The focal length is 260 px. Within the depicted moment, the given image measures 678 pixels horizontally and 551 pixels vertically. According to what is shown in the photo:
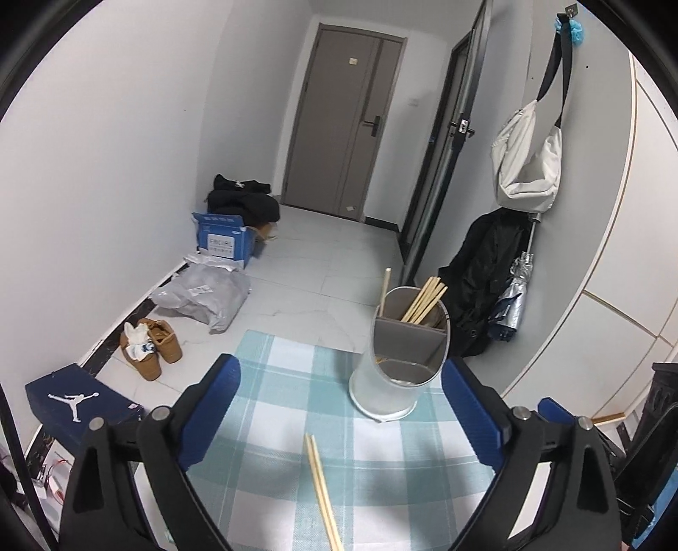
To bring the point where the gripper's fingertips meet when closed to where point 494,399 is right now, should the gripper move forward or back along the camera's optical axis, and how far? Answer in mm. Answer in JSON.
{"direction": "back", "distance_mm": 55}

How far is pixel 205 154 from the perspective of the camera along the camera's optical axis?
1063 mm

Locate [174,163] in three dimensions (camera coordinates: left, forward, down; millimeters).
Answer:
(694, 853, -532)

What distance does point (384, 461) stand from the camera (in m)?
0.30

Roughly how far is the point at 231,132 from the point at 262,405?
1499mm

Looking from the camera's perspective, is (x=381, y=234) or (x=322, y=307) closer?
(x=322, y=307)

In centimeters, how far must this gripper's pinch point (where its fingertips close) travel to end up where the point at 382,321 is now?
20.9

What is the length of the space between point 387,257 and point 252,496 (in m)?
1.84

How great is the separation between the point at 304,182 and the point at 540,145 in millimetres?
2267

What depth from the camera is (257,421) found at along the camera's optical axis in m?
0.32

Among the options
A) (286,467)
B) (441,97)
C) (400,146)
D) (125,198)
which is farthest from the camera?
(400,146)

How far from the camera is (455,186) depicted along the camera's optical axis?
110.7 cm

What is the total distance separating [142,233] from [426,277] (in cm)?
133.8

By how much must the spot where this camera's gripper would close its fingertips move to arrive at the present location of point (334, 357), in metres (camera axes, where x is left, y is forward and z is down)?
(0.008, 0.318, 0.084)

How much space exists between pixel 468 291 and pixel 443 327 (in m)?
0.30

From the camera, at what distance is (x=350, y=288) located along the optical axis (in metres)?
1.47

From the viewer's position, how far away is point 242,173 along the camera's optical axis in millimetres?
1616

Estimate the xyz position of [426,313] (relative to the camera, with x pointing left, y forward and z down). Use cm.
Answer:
(-12.1, 35.0, 3.3)

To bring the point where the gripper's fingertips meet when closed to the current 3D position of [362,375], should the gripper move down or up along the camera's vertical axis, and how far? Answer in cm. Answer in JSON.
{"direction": "down", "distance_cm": 8.3}

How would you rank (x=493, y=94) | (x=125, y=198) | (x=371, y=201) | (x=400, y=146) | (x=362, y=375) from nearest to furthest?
(x=362, y=375)
(x=125, y=198)
(x=493, y=94)
(x=400, y=146)
(x=371, y=201)

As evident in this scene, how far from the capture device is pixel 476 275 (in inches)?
22.21

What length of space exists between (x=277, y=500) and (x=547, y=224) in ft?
2.46

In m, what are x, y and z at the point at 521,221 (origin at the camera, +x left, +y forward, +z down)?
(-0.455, 0.520, -0.171)

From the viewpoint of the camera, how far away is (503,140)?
44.4 cm

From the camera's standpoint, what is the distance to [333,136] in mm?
2146

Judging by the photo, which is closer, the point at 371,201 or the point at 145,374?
the point at 145,374

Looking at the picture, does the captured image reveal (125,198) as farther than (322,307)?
No
